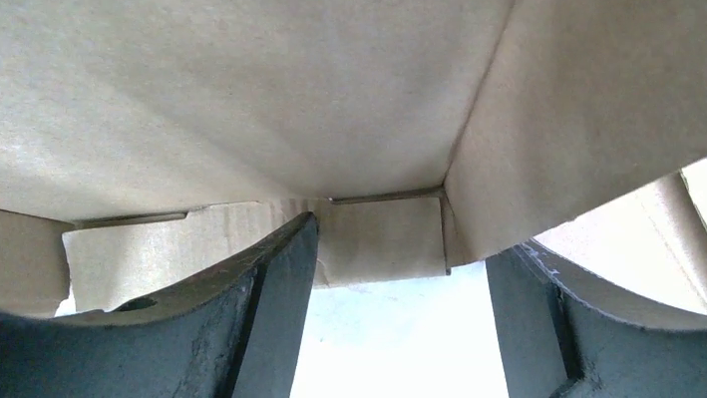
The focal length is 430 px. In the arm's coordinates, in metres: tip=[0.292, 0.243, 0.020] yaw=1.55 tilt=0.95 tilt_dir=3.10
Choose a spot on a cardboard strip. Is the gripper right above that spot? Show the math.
Cardboard strip: at (382, 235)
Where the gripper would land: (398, 220)
Offset right in the picture: about -0.006 m
Offset up in the picture: about -0.005 m
Picture right, in the arm's axes = (cos(yaw), sin(yaw)) = (cos(1.55), sin(1.55)) = (0.021, 1.000)
Picture up, in the arm's axes = (-sin(yaw), cos(yaw)) = (-1.000, 0.021)
Move = offset right * picture right + offset up * picture up = -0.006 * (0.021, 1.000) + (-0.005) * (-1.000, 0.021) = (0.005, -0.006) m
New position = tip + move = (0.292, 0.243) + (0.005, -0.006) = (0.297, 0.237) m
Length of the move = sqrt(0.005^2 + (-0.006)^2) = 0.008 m
Lined up (within 0.02 m)? 0.008 < 0.02, so yes
